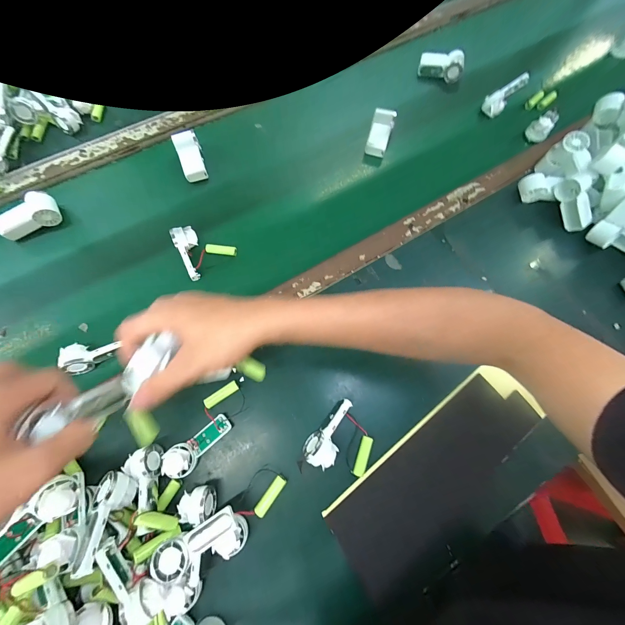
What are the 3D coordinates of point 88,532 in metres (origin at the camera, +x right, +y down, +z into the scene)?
(-0.240, 0.237, 0.303)

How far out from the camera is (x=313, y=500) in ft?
1.213

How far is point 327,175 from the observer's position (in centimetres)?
56.4

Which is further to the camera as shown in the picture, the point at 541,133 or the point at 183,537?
the point at 541,133

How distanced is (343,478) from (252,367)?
0.198m

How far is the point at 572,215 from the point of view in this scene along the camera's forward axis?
1.666 ft

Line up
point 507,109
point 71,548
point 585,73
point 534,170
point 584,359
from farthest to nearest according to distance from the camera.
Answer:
point 585,73
point 507,109
point 534,170
point 71,548
point 584,359

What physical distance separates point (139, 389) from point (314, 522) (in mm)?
280

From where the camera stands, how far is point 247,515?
14.24 inches

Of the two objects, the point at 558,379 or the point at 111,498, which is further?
the point at 111,498

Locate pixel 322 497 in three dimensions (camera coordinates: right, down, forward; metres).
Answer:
(0.013, 0.243, 0.371)

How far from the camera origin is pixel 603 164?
48.7 cm

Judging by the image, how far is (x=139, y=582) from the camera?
301 mm

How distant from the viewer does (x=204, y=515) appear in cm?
33.3

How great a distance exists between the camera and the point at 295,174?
1.829ft

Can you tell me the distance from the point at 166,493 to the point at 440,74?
97.3 centimetres

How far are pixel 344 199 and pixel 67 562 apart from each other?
0.642m

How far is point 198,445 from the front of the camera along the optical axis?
0.380m

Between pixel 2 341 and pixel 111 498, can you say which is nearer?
pixel 111 498

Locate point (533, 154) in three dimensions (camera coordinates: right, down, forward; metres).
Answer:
(0.464, -0.332, 0.592)

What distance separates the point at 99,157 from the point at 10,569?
0.633 m

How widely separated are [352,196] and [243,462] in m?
0.508

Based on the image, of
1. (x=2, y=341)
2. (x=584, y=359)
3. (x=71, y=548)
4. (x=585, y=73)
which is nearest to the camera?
(x=584, y=359)
